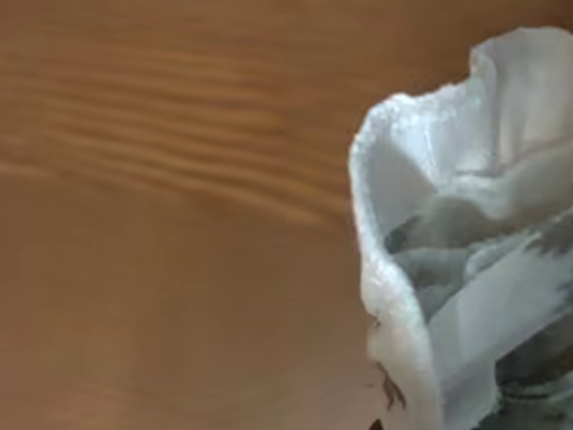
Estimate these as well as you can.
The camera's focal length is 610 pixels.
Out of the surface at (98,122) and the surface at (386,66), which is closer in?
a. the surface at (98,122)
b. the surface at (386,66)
b
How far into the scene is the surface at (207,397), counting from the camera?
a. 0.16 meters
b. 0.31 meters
b
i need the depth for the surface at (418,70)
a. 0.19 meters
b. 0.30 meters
b
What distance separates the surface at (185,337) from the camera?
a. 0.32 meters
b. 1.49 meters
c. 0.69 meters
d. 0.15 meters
a
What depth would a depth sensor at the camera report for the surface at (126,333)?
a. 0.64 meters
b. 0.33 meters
b
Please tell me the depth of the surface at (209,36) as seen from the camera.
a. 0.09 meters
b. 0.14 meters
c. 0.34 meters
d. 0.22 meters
c
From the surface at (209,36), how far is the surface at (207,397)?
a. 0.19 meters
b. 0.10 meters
a
